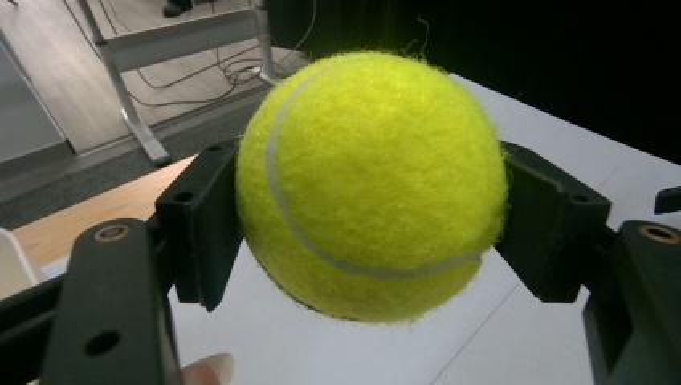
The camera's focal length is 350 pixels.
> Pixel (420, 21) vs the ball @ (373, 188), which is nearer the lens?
The ball @ (373, 188).
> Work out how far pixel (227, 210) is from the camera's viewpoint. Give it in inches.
3.6 in.
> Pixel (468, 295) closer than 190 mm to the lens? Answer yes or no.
No.
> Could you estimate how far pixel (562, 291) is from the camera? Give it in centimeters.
8.3 cm.
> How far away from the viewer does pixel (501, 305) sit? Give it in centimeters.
30.2 cm.
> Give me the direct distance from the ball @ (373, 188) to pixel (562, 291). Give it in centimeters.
5.3 cm.
